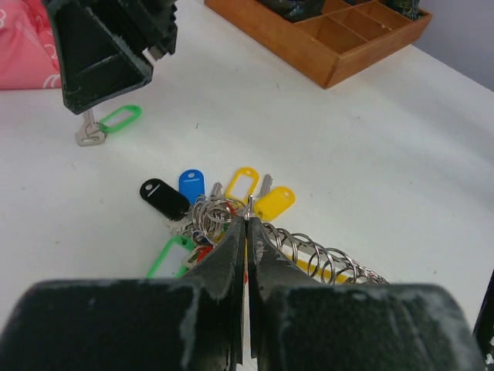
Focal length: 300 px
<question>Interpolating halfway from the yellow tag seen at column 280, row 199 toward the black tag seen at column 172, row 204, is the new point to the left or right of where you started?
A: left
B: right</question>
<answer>A</answer>
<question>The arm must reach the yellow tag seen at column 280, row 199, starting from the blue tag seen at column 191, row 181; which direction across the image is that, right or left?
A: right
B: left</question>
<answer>A</answer>
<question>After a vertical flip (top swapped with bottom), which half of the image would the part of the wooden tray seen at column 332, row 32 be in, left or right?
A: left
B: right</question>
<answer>B</answer>
